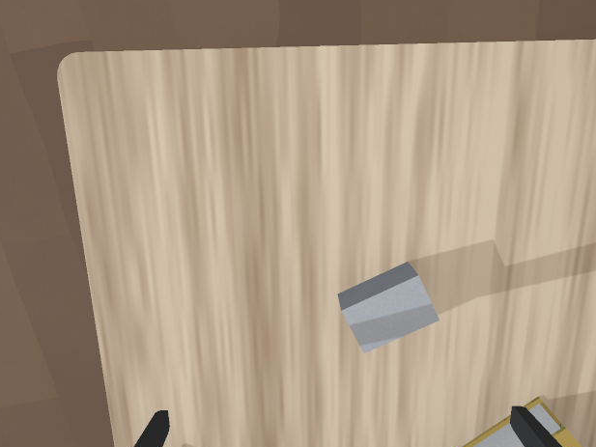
The block at <387, 307> has a depth from the camera of 0.14 m.
Of the two, the spot at pixel <487, 398> and the spot at pixel <390, 114>, the one nearest the camera is the spot at pixel <390, 114>.
Along the camera's viewing axis, the spot at pixel <340, 292> is 0.15 m out.
